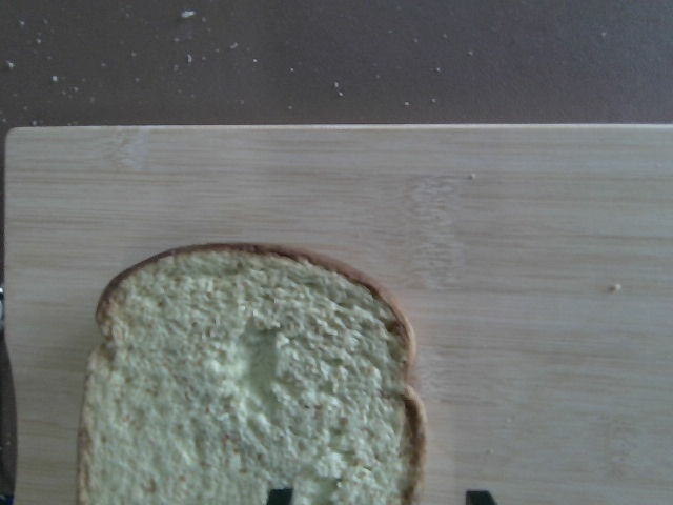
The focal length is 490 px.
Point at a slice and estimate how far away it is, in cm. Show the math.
Location: (248, 370)
Edge pixels: (87, 374), (407, 374)
Size in pixels = 407 - 87 = 320 px
True size ~ 10.3 cm
Distance = focal length * true size / size in pixels = 490 * 10.3 / 320 = 15.8 cm
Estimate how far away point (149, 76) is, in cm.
19.5
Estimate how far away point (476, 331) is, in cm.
16.1
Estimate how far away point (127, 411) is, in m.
0.158
